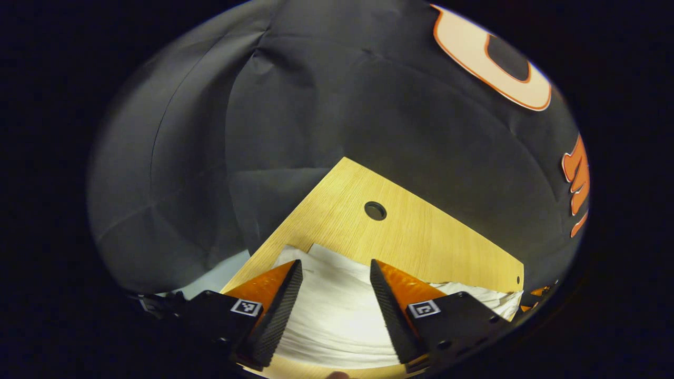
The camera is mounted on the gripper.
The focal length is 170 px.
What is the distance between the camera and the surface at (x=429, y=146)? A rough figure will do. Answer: Approx. 387 millimetres.
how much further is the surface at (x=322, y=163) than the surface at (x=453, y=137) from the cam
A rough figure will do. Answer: Approx. 199 millimetres.
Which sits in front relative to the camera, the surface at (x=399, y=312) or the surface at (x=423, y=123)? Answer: The surface at (x=399, y=312).
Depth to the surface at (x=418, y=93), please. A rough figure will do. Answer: Approx. 301 millimetres.
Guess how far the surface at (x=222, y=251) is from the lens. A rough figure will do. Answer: Approx. 578 millimetres.
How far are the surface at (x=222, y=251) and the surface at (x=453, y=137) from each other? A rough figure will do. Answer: Approx. 951 millimetres.
